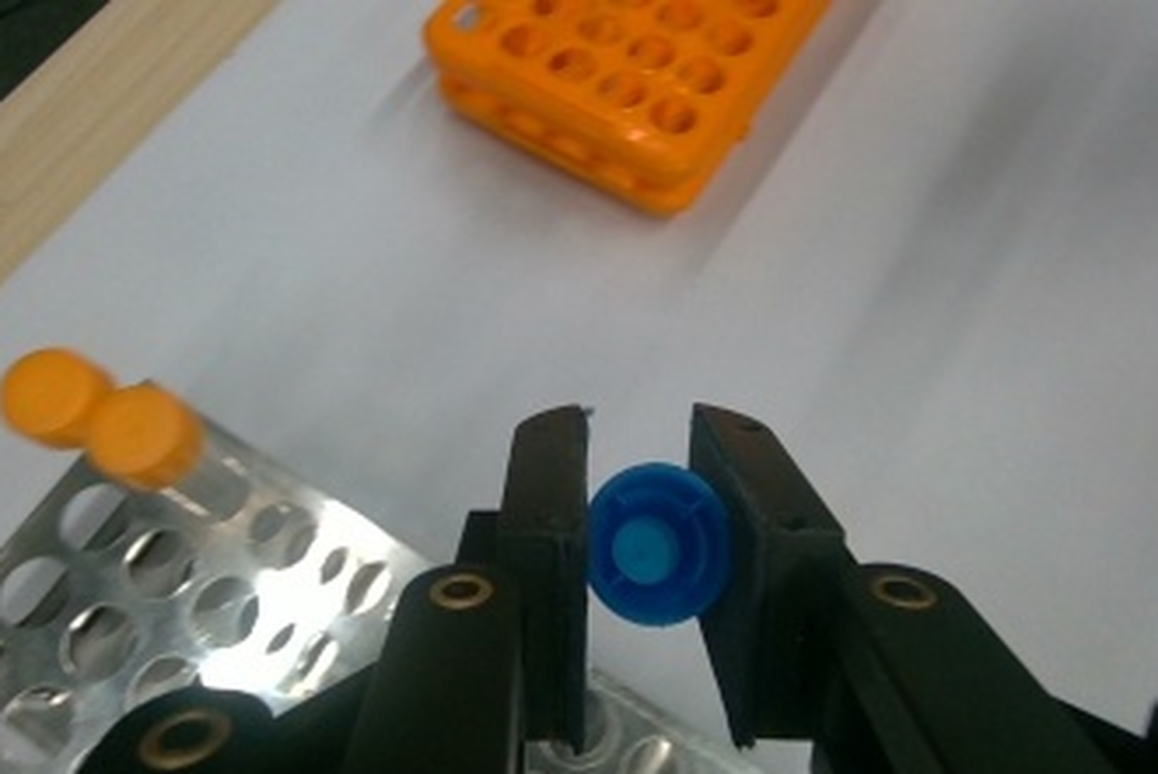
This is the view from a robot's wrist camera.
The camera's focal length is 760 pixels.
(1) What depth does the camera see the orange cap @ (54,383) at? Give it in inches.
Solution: Close to 6.4 inches.
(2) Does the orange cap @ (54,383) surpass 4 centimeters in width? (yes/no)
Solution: no
